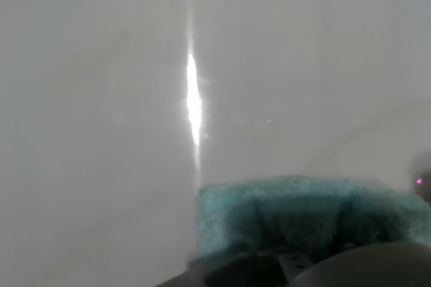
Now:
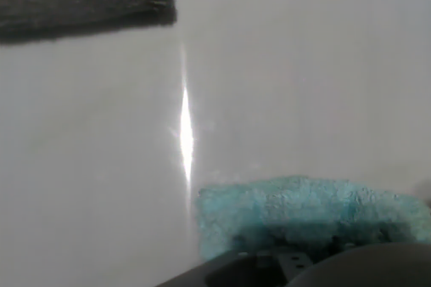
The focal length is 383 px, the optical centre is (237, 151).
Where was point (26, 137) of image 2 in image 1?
[40, 82]
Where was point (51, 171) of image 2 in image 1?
[67, 117]
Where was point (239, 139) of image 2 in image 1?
[257, 80]
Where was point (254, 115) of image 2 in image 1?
[271, 55]
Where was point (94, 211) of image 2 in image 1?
[113, 156]
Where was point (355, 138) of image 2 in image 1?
[375, 76]
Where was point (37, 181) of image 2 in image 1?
[54, 127]
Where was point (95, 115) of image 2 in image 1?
[108, 59]
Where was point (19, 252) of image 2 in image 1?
[40, 199]
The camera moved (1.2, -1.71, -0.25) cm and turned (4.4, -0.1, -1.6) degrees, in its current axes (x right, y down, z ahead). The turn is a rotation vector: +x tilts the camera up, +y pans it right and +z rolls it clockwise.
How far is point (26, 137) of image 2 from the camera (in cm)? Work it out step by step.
Same point in image 1: (40, 82)
Lens distortion: small
Corrected for the turn = (40, 82) rotated by (-4.4, 0.1, 1.6) degrees = (45, 107)
Shift in y = 107 − 137 = -30 px
Pixels from centre = 107 − 151 = -44 px
Depth = (focal length × move down − pixels from centre × move ahead) / shift = (383 × (-1.71) − (-44) × (-0.25)) / (-30) = (-654.93 − 11) / (-30) = -665.93 / (-30) = 22.2 cm
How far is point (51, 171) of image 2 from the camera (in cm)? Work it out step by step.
Same point in image 1: (67, 117)
Lens distortion: small
Corrected for the turn = (67, 117) rotated by (-4.4, 0.1, 1.6) degrees = (69, 142)
Shift in y = 142 − 171 = -29 px
Pixels from centre = 142 − 151 = -9 px
Depth = (focal length × move down − pixels from centre × move ahead) / shift = (383 × (-1.71) − (-9) × (-0.25)) / (-29) = (-654.93 − 2.25) / (-29) = -657.18 / (-29) = 22.7 cm
